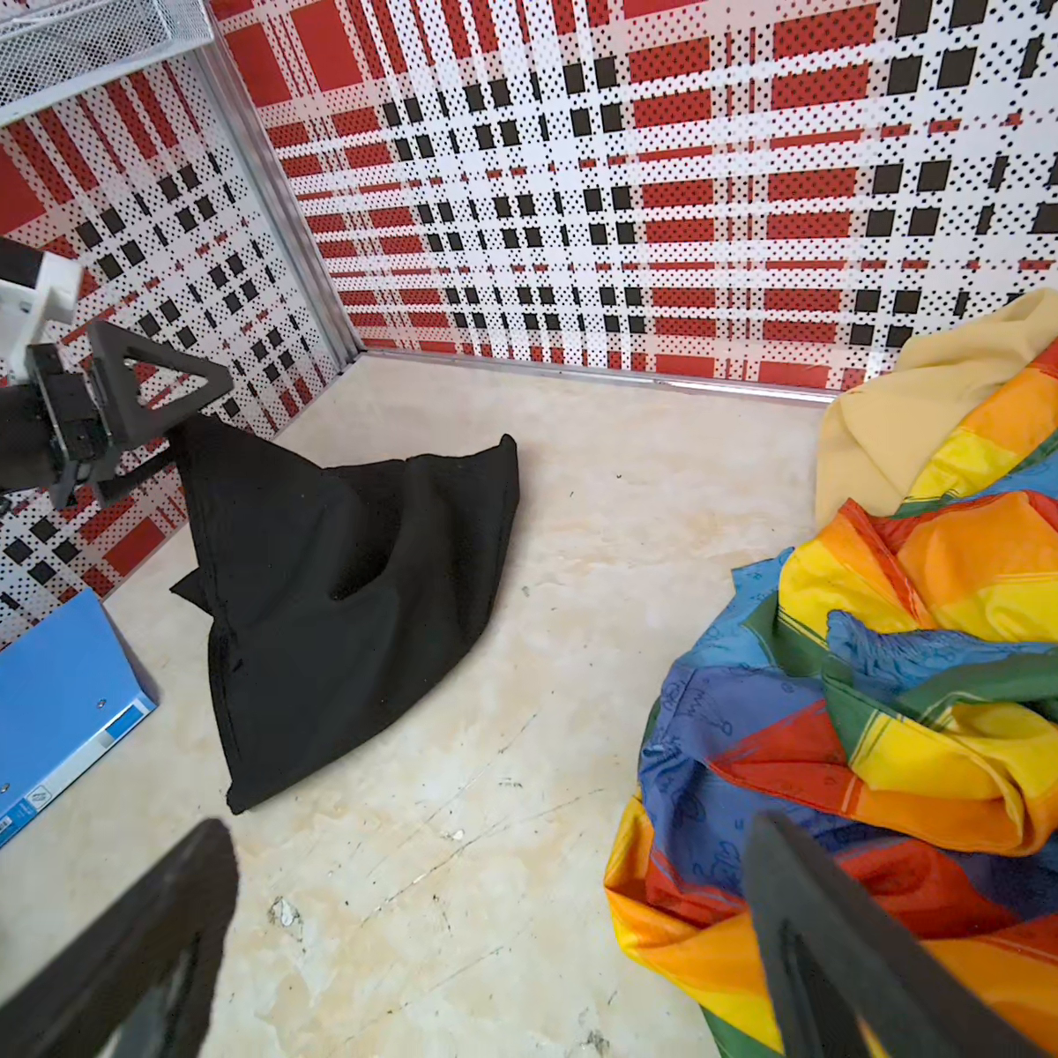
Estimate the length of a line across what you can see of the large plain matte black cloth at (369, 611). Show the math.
True size ≈ 21.9 cm
Edge pixels: (211, 615), (491, 608)
Size in pixels = sqrt((491 - 211)^2 + (615 - 608)^2) = 280 px
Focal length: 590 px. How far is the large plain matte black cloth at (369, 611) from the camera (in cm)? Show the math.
Depth = focal length * true size / size in pixels = 590 * 21.9 / 280 = 46.1 cm
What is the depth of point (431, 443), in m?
0.687
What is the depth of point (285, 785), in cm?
42.7
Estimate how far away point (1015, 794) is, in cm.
21.8
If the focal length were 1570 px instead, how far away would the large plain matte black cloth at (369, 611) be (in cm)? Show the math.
Depth = focal length * true size / size in pixels = 1570 * 21.9 / 280 = 122.8 cm
